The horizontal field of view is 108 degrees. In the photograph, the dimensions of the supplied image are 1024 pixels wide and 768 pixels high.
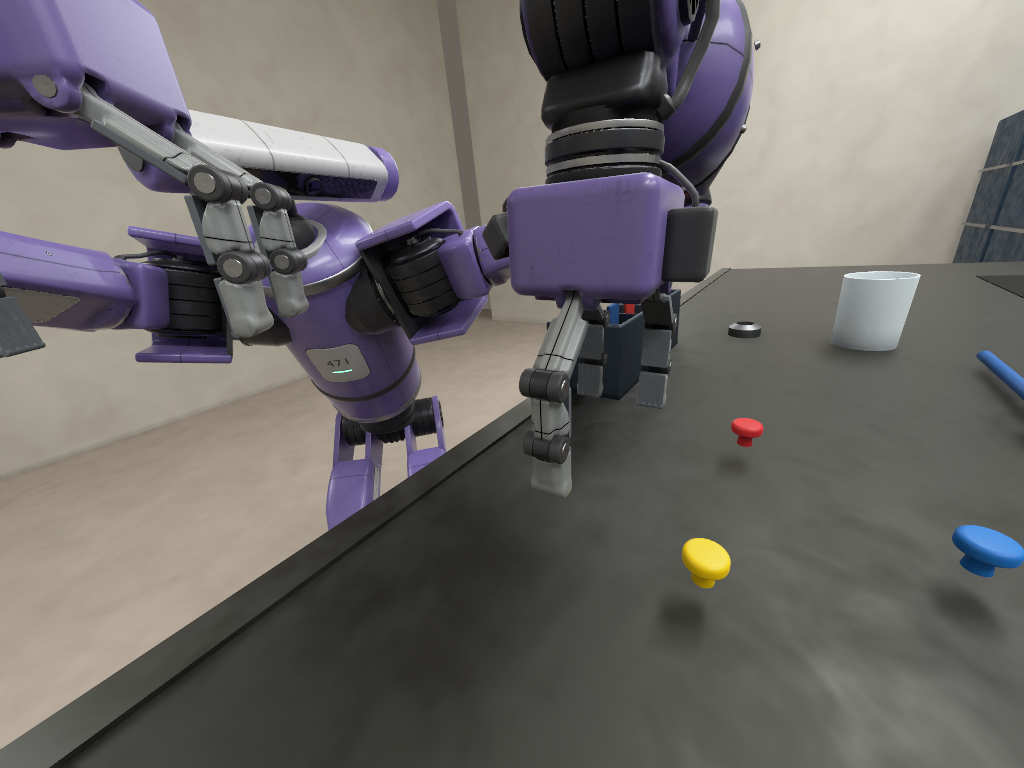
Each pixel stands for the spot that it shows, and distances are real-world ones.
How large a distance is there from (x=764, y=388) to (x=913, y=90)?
375.9 centimetres

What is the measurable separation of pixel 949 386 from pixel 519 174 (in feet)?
15.873

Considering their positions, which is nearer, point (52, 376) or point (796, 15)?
point (52, 376)

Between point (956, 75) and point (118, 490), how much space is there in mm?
5928

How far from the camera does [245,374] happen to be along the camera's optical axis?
135.84 inches

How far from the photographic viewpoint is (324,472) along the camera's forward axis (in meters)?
2.146

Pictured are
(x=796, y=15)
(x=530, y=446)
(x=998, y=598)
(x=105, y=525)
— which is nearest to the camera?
(x=530, y=446)

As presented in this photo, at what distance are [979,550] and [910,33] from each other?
4.146 meters

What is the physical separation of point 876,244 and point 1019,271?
2325mm

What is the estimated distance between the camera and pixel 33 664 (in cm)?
122.9

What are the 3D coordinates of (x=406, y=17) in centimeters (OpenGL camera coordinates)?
(-118.8, 412.6, -416.8)

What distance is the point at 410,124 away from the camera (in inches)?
173.55

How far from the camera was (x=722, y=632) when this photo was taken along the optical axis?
0.816ft

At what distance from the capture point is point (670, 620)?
25.9 cm

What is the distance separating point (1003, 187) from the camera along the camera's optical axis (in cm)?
213.8

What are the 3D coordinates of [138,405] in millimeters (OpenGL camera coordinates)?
(-2932, -169, -2906)

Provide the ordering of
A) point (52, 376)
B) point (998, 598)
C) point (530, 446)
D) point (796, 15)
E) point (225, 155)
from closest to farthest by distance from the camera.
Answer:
point (530, 446), point (998, 598), point (225, 155), point (52, 376), point (796, 15)

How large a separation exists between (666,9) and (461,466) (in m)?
0.416

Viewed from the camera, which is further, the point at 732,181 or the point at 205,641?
the point at 732,181

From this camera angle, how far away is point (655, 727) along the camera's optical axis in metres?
0.205

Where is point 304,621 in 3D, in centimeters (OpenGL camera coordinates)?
(-16.0, -18.3, -28.6)

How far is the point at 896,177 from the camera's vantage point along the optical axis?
2.778m

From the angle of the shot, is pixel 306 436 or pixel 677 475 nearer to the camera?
pixel 677 475
